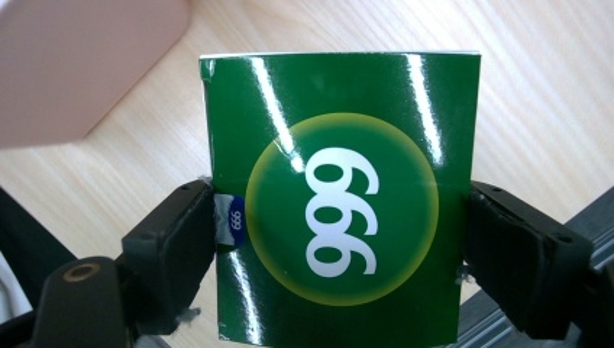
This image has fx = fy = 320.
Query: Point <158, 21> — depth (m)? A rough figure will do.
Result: 0.20 m.
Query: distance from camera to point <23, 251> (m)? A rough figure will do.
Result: 0.32 m.
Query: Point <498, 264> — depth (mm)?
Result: 76 mm.
